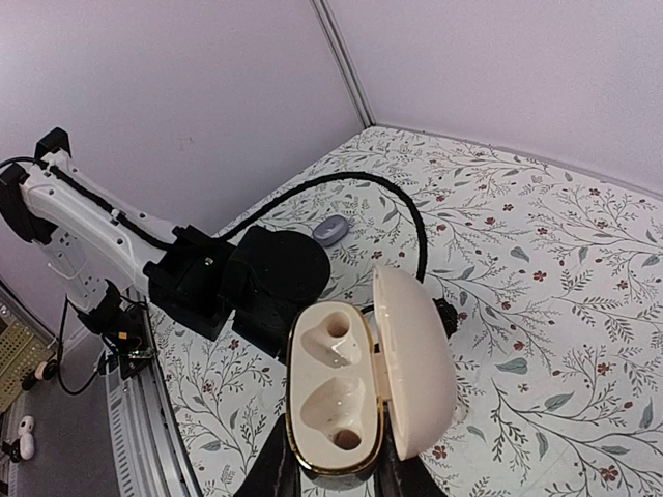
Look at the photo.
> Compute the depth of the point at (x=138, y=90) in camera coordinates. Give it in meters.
0.627 meters
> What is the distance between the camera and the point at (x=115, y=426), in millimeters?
444 millimeters
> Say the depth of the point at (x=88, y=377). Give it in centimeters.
56.3 centimeters
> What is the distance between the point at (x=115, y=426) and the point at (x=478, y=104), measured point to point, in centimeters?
86.1 centimeters
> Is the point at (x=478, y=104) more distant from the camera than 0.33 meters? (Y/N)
Y
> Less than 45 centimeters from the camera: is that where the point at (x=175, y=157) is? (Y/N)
N
